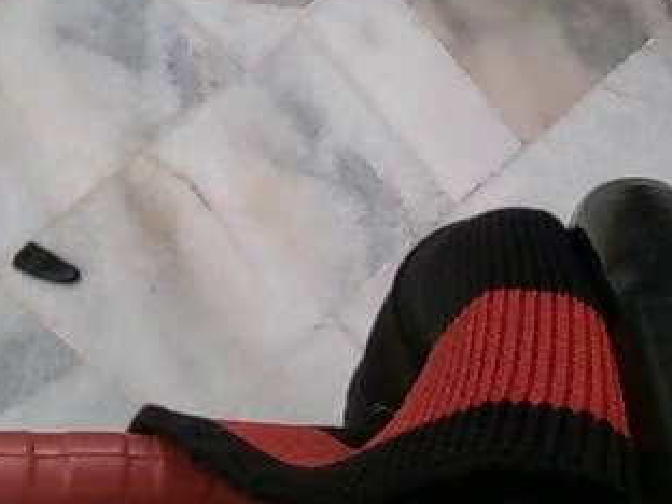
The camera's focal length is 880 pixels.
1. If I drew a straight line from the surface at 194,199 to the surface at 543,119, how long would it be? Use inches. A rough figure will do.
16 in.
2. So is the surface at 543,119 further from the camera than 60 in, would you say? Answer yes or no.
No.
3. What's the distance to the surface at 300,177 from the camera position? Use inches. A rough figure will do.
37 in.
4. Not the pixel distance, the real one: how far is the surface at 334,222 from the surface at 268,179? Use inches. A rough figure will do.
3 in.
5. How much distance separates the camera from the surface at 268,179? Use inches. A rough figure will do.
37 in.
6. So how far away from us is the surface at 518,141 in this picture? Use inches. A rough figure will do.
38 in.
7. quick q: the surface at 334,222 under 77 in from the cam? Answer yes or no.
Yes.
